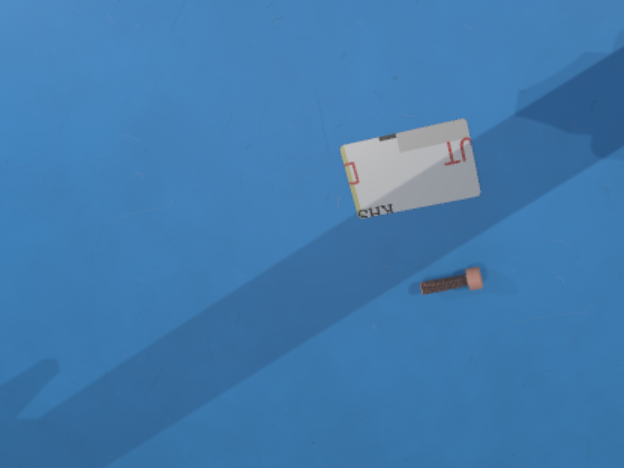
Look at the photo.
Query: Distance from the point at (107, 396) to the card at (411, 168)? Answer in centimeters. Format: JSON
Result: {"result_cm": 33.9}
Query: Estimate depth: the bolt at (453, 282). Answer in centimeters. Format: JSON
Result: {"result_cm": 39.4}
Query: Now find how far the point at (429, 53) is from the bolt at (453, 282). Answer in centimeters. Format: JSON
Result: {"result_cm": 15.6}
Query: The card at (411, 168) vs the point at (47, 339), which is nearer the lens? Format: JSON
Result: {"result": "card at (411, 168)"}
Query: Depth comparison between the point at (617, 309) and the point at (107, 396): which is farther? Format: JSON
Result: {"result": "point at (107, 396)"}
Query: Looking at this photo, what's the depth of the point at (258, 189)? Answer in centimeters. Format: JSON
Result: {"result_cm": 41.1}
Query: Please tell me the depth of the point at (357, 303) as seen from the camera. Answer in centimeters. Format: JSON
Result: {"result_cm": 43.0}
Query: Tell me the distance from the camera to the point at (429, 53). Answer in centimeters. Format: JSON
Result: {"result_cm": 34.9}
